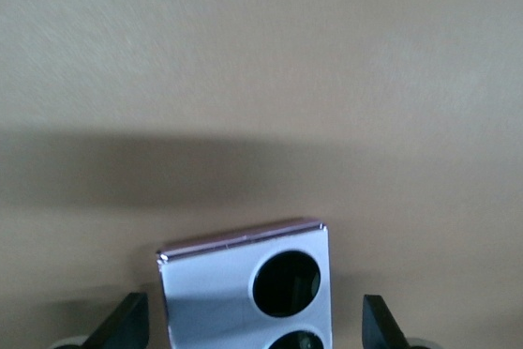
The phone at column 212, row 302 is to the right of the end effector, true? no
